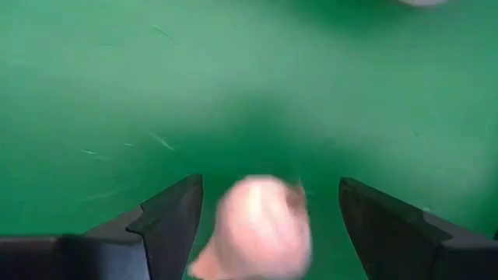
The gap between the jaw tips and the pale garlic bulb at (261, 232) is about 0.021m.
